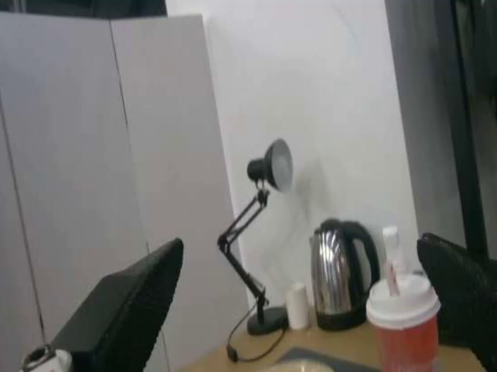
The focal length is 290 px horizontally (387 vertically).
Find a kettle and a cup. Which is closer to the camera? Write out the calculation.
Kettle: pixel (341, 279), depth ≈ 82.1 cm
Cup: pixel (407, 351), depth ≈ 33.8 cm
Depths: 33.8 < 82.1
Closer to the camera: cup
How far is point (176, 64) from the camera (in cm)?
132.7
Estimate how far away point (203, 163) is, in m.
1.356
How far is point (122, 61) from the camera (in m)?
1.258
